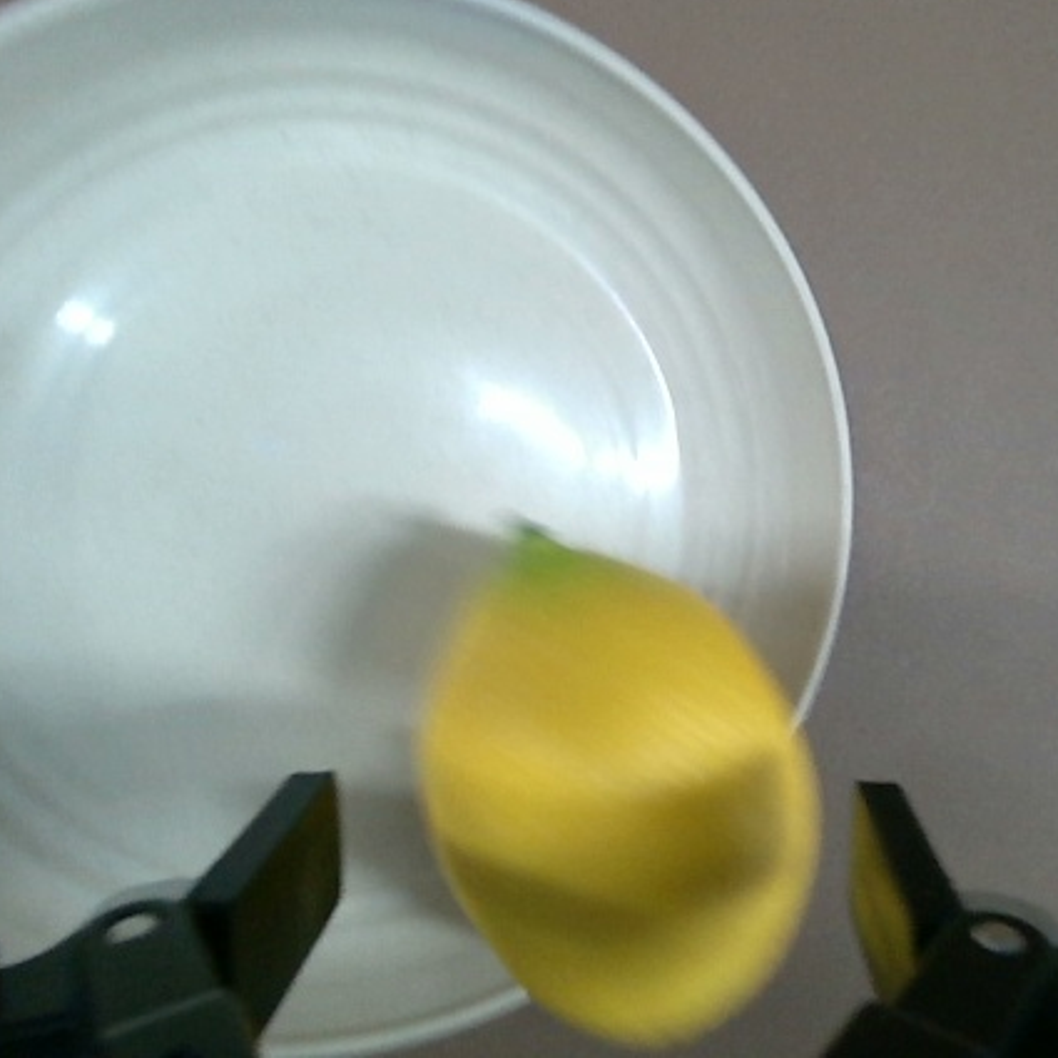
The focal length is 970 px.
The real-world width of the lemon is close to 6.6 centimeters.
